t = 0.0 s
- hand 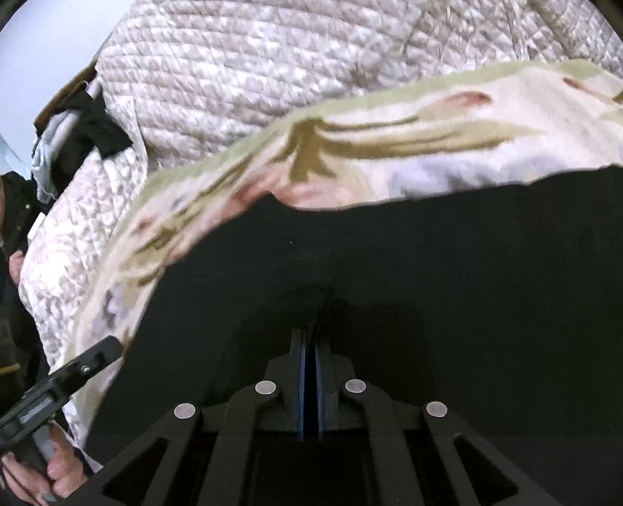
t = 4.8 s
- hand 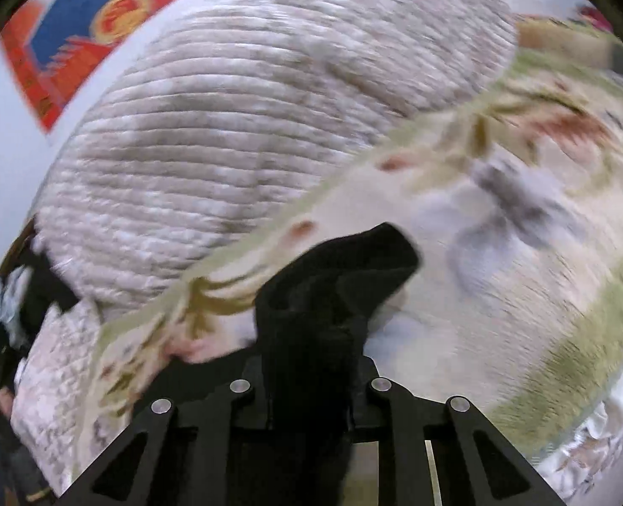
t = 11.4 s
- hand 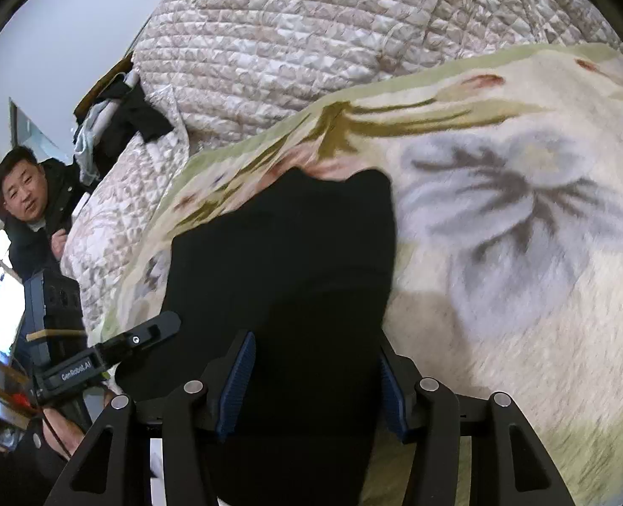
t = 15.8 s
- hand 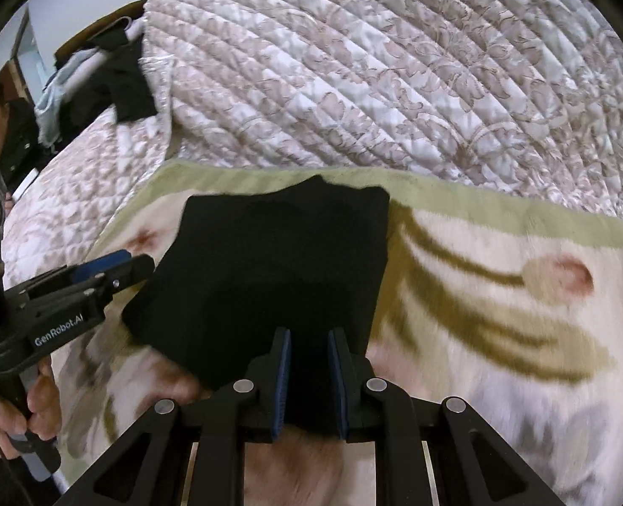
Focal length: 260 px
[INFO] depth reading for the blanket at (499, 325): 149mm
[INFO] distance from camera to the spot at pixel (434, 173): 294mm
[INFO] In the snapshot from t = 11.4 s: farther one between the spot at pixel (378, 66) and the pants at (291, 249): the spot at pixel (378, 66)
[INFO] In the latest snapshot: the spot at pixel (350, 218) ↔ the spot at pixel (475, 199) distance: 152mm
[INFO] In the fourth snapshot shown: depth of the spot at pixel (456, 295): 176mm
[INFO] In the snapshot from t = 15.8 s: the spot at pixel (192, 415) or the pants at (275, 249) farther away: the pants at (275, 249)
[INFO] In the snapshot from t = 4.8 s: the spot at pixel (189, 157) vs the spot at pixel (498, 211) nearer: the spot at pixel (498, 211)
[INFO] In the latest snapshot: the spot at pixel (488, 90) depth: 197mm
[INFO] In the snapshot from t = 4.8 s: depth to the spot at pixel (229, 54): 334mm
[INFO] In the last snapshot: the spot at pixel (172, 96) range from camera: 342mm
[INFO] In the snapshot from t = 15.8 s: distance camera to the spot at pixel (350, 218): 213mm
